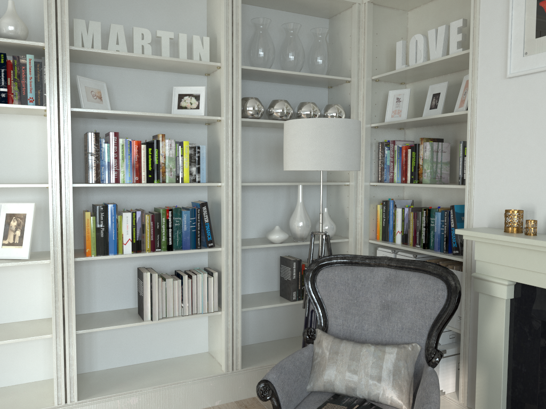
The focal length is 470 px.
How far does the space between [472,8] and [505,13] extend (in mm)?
205

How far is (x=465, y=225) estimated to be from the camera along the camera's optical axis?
2538 millimetres

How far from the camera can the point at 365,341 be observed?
91.6 inches

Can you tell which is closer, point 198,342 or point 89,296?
point 89,296

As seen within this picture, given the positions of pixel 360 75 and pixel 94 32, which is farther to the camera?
pixel 360 75

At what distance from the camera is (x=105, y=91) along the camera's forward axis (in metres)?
2.77

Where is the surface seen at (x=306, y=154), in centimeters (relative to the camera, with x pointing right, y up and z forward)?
(17, 26, 245)

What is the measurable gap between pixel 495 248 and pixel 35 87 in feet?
7.96

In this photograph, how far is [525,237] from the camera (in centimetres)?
201

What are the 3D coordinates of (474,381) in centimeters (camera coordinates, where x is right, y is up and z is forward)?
(107, -94, 252)

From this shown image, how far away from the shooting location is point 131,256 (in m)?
2.72

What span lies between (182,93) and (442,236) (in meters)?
1.80

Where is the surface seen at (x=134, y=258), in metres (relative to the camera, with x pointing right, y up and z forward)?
(-0.90, -0.35, 3.06)

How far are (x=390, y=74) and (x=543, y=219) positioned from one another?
1418 millimetres

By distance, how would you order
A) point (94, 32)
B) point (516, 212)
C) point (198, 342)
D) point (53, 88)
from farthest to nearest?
point (198, 342)
point (94, 32)
point (53, 88)
point (516, 212)

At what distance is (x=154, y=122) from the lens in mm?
3064

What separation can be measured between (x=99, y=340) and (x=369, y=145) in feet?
7.24

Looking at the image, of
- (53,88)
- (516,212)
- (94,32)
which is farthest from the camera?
(94,32)

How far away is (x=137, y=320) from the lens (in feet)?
9.20

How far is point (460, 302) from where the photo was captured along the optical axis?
8.70ft

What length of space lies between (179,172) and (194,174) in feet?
0.30

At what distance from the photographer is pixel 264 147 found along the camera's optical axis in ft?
11.2

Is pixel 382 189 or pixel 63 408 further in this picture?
pixel 382 189
